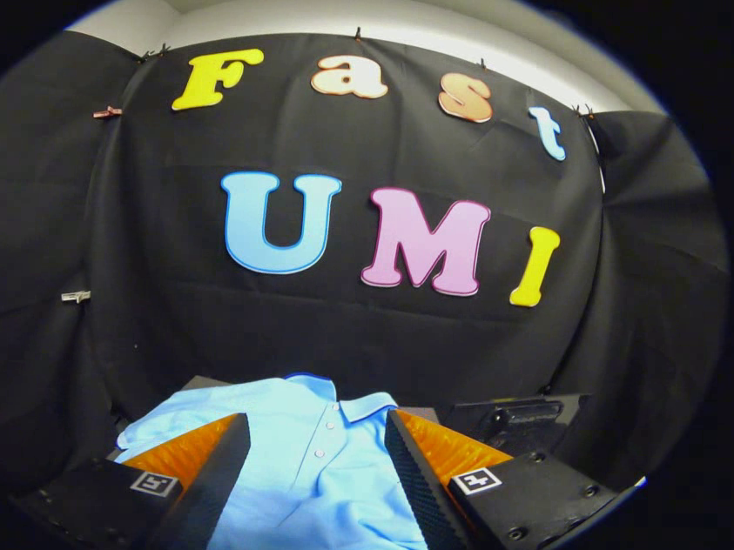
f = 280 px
What's the distance from my viewpoint to point x=387, y=195? (Unit: inches)
About 29.3 inches.

The black cloth booth wall seen at x=148, y=274 is less than 13 inches from camera, true?
No.

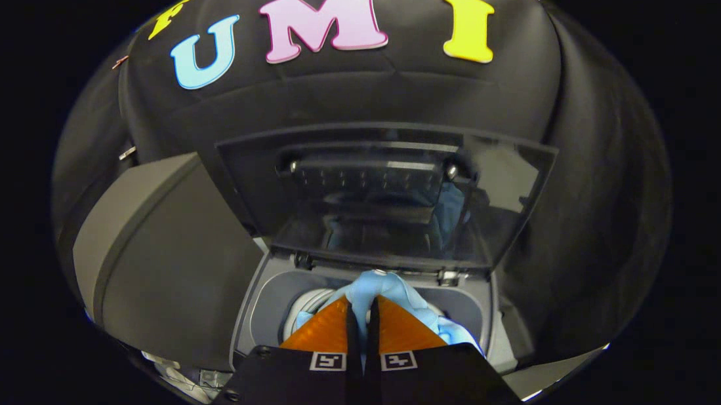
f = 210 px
What's the distance from my viewpoint to the washing machine seen at x=255, y=308? (Unit: inches)
About 10.3 inches.

Point x=426, y=275 is less than 23 inches from camera, true?
Yes.

